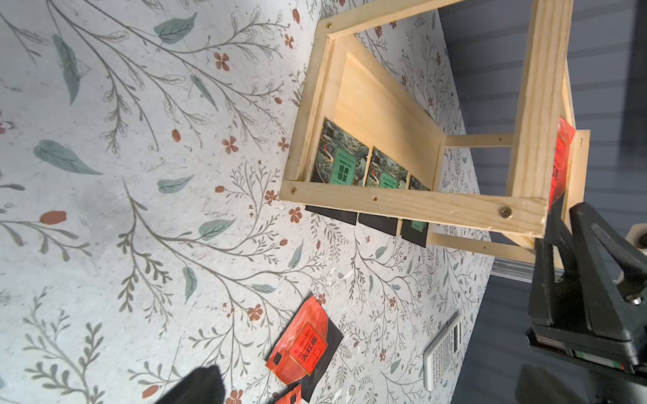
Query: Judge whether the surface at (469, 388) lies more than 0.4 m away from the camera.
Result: Yes
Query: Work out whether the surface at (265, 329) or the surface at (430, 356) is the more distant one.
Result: The surface at (430, 356)
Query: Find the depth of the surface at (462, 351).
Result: 0.719 m
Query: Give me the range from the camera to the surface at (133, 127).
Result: 0.232 m
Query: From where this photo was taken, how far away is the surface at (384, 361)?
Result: 0.477 m
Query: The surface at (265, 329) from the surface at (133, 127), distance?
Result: 0.199 m
